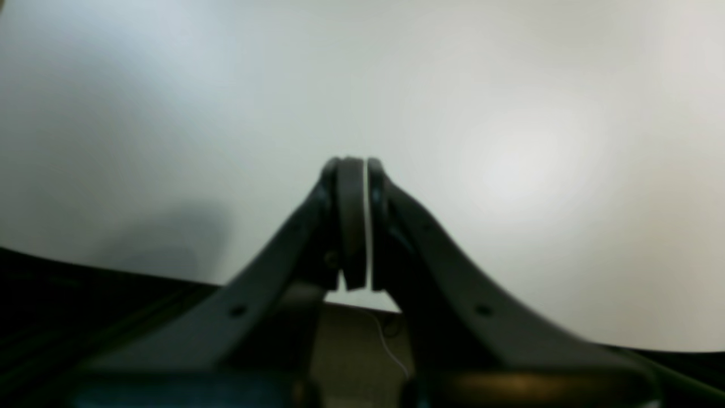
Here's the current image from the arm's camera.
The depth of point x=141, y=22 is 18.9 cm.
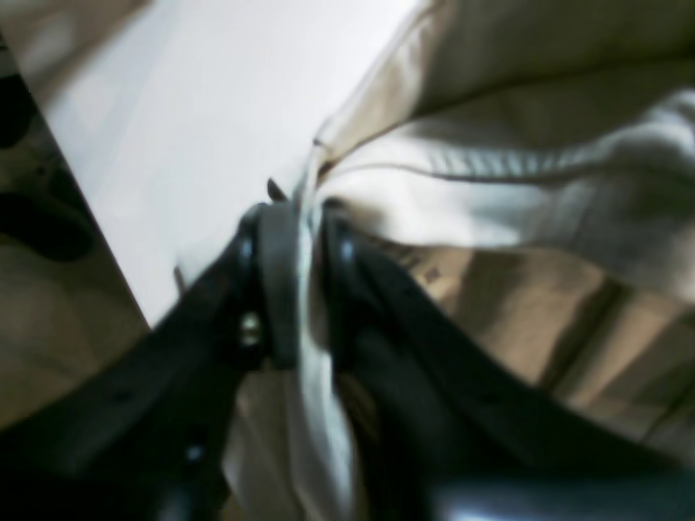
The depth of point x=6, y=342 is 94.8 cm.
